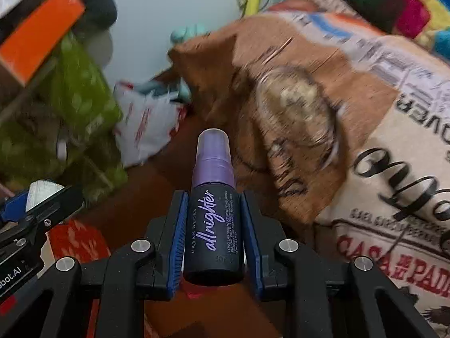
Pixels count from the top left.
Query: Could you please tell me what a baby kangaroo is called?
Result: A joey
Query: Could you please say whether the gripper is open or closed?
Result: The gripper is partly open, with its fingers closed around an object.
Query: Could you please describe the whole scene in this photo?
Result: A robot gripper with black and blue fingers is in the foreground, with a small dark bottle with a purple top between them. Behind it is a cluttered area with a crumpled brown bag or sack, printed material with large dark lettering on the right, and green and white plastic-looking items on the left. A pale wall is visible at the back.
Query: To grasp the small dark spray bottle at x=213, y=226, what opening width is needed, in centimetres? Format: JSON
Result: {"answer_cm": 2.3}
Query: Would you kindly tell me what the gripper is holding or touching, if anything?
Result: A small dark bottle with a purple top
